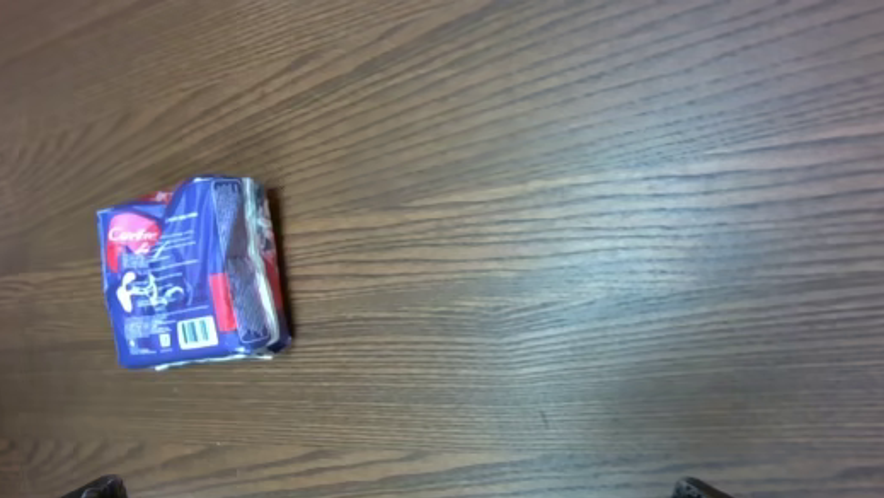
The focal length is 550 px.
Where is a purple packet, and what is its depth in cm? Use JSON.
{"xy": [189, 263], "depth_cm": 36.7}
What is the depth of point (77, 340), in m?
0.500
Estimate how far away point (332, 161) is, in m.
0.388
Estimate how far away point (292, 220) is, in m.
0.403
